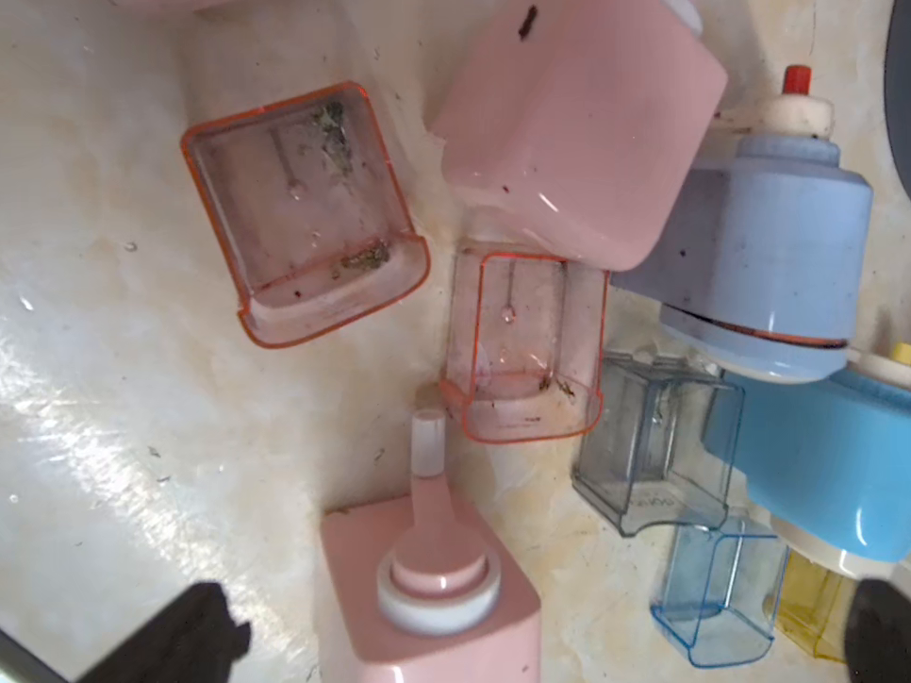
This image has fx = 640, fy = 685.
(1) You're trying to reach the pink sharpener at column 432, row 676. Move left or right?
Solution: Left
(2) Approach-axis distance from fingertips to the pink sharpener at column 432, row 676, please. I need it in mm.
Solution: Approx. 39mm
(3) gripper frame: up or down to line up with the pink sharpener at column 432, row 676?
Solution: Down
